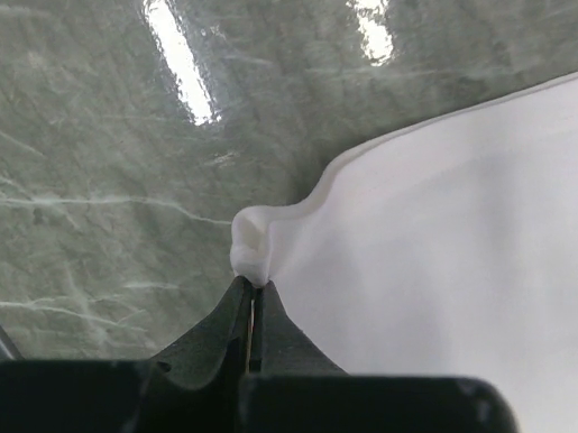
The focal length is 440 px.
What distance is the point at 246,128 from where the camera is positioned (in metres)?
0.184

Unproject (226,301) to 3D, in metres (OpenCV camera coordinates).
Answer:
(-0.017, 0.023, 0.119)

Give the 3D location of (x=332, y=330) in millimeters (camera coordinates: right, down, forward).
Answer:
(22, 57, 219)

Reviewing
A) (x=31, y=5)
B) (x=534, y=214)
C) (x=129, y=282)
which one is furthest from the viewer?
(x=129, y=282)

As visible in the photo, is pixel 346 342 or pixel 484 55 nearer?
pixel 484 55

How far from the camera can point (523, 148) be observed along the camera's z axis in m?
0.183

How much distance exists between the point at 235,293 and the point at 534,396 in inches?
7.62

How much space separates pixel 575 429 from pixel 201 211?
0.232m

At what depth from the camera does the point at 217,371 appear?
7.2 centimetres

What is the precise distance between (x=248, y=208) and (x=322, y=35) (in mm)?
76

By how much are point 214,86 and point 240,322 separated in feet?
0.361

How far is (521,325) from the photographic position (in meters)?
0.214

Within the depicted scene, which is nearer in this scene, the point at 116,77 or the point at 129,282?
the point at 116,77

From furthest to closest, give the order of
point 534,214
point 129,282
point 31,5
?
point 129,282, point 534,214, point 31,5

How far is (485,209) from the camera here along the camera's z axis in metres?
0.193

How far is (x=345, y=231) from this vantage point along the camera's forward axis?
0.199 m

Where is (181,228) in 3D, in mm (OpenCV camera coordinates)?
(-50, 6, 202)

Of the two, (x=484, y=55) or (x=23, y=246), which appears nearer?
(x=484, y=55)

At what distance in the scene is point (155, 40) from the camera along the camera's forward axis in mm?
173

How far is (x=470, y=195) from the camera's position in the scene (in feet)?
0.627

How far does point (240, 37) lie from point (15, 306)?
177 millimetres

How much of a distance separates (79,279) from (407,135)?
0.169 m

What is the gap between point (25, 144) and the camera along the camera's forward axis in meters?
0.189
